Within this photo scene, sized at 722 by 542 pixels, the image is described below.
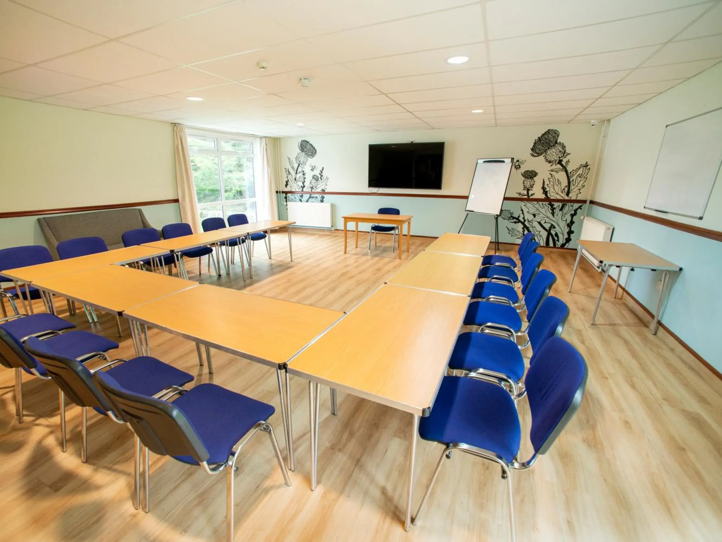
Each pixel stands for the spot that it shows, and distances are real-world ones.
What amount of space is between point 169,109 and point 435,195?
5.29 m

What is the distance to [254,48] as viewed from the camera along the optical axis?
2.38 metres

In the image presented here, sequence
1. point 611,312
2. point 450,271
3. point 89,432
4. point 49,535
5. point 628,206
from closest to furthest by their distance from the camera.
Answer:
1. point 49,535
2. point 89,432
3. point 450,271
4. point 611,312
5. point 628,206

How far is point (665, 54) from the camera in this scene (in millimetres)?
2615

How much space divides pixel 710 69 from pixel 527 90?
56.2 inches

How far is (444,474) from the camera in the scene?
164 cm

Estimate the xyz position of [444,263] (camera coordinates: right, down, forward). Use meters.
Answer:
(0.76, -0.07, 2.95)

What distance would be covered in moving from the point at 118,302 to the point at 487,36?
3.08 metres

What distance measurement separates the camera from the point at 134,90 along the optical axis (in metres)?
3.38

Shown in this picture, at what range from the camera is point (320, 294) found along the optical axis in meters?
3.94

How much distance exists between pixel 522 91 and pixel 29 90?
557 centimetres

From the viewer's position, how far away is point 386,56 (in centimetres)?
260

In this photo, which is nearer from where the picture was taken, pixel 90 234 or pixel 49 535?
pixel 49 535

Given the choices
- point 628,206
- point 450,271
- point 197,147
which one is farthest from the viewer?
point 197,147

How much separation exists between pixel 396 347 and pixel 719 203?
310 cm

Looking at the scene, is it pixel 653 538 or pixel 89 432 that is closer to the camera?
pixel 653 538

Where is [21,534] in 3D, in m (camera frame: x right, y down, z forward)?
(-1.44, 1.12, 1.26)

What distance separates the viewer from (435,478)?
4.69 ft

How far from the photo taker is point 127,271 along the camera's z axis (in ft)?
8.40

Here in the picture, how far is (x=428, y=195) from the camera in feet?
23.8

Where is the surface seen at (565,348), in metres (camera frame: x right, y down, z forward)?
(0.83, 0.32, 1.33)

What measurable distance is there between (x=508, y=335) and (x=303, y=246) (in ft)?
16.6
